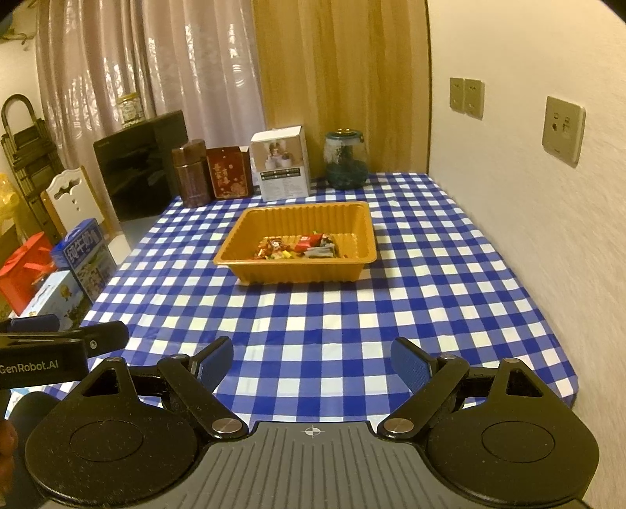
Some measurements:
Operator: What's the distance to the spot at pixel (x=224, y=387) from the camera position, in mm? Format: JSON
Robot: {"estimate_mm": 354}
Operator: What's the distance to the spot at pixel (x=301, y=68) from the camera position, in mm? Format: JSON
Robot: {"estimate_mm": 692}
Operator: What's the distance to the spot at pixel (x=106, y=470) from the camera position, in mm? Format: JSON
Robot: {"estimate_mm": 35}
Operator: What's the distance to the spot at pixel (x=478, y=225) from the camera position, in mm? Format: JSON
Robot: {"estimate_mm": 605}
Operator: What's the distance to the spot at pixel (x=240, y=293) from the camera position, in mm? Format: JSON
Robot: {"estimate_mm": 508}
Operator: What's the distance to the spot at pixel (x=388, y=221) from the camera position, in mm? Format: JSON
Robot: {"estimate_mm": 660}
